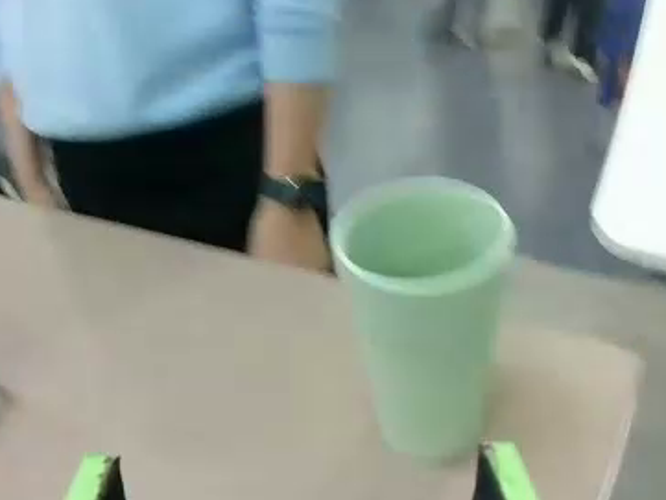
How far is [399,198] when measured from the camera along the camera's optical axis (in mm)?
359

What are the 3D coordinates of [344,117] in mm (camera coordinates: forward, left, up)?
(2711, -51, 548)

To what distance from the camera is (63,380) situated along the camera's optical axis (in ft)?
1.62

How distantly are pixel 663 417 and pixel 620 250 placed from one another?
3.251ft

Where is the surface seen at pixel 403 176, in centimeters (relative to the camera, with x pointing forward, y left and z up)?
(230.0, -24.6, 25.6)

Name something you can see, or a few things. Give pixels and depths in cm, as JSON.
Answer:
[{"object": "cup", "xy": [421, 310], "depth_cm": 30.1}]

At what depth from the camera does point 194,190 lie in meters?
0.71

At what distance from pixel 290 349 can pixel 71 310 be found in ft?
0.71

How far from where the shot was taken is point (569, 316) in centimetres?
160.8

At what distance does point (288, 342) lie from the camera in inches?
19.60

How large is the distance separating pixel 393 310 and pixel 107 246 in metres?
0.42

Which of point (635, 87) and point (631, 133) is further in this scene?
point (635, 87)

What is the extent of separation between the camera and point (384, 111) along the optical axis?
2.69 m

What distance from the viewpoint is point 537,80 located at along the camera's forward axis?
277.3 centimetres

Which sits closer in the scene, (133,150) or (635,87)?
(133,150)

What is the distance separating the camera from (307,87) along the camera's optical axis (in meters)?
0.59

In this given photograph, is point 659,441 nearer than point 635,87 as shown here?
No

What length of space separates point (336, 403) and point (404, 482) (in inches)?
3.19
